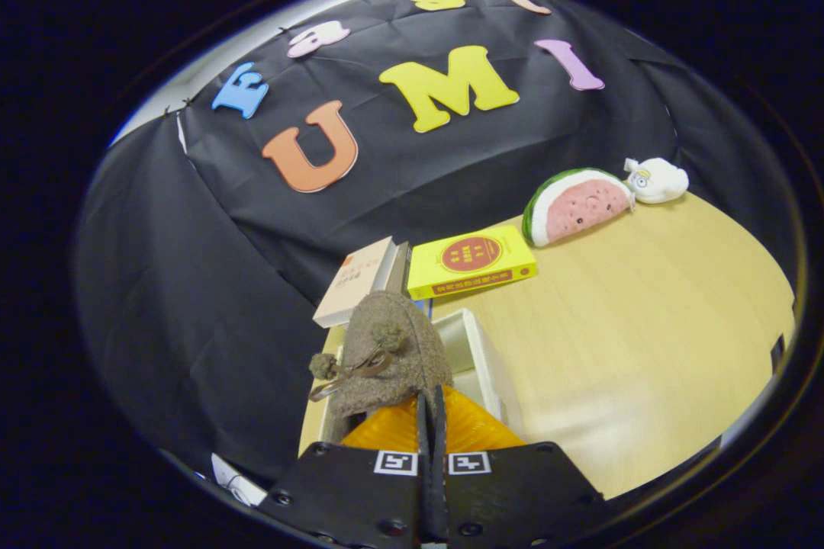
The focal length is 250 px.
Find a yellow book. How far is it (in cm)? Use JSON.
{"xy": [476, 260], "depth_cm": 52.4}
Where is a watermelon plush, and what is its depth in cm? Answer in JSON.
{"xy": [581, 197], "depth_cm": 45.8}
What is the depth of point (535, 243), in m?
0.545
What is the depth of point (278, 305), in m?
0.794
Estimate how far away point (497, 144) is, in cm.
62.9
